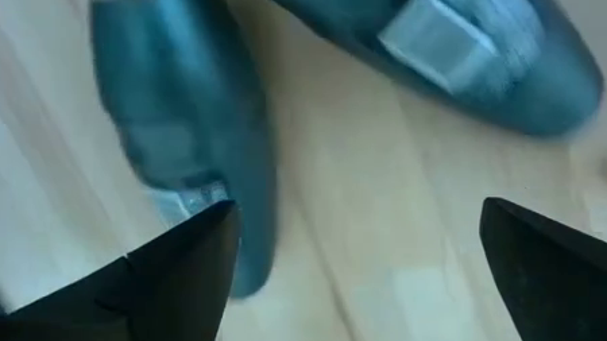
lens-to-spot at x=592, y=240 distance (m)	0.078
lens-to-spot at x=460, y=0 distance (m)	0.088
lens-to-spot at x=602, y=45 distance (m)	0.108
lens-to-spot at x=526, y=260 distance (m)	0.086
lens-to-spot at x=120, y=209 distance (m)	0.175
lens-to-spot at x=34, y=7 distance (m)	0.154
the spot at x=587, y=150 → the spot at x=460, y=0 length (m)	0.063
